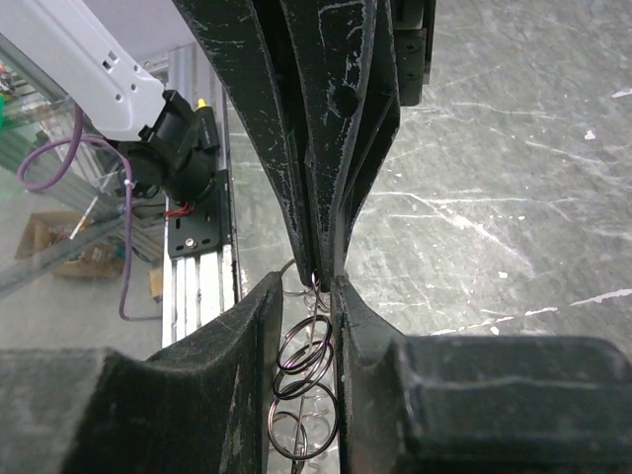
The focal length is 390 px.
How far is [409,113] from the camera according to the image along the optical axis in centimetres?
50.9

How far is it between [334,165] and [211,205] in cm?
40.3

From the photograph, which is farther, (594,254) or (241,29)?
(594,254)

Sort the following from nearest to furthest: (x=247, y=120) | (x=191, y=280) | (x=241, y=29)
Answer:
(x=241, y=29) < (x=247, y=120) < (x=191, y=280)

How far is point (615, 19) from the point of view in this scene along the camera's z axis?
50.7 centimetres

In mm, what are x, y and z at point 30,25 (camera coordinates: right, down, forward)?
(-212, -151, 278)

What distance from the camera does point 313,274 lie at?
0.153m

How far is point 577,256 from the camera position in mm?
393

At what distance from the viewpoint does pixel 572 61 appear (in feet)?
1.617

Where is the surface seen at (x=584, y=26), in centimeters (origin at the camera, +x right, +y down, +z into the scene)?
(34.8, -27.8, 51.3)

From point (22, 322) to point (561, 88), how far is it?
776 millimetres

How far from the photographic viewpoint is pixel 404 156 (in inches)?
18.98

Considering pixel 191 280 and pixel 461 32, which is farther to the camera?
pixel 461 32

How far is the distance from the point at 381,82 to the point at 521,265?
0.337m

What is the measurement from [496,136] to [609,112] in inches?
5.18

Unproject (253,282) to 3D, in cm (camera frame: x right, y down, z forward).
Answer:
(-8.1, 5.6, 45.1)

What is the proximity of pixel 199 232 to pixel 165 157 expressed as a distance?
0.114m

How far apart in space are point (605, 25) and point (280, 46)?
0.602 m

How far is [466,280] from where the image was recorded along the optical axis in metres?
0.404

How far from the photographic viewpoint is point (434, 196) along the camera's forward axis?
0.452 metres

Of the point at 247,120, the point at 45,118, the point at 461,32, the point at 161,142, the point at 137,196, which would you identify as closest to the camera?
the point at 247,120

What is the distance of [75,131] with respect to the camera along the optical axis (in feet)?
1.272

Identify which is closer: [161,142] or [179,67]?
[161,142]
